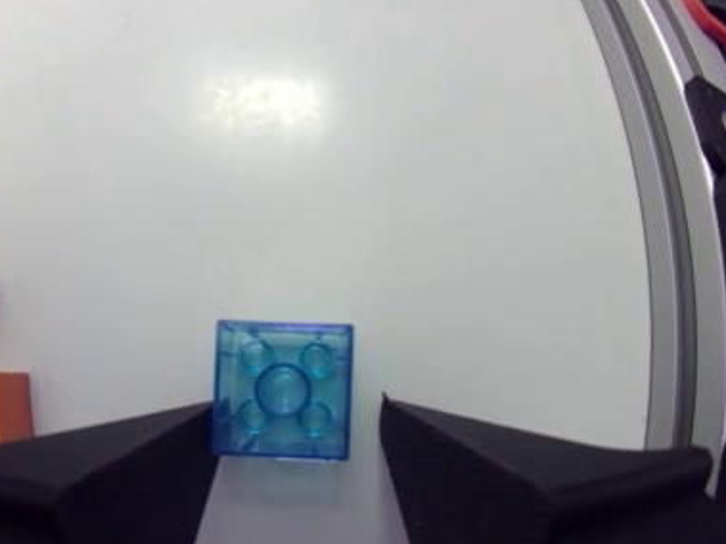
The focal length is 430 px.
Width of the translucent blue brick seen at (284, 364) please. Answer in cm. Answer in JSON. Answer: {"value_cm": 3.2}
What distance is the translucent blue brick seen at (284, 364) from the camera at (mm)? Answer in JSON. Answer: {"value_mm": 100}
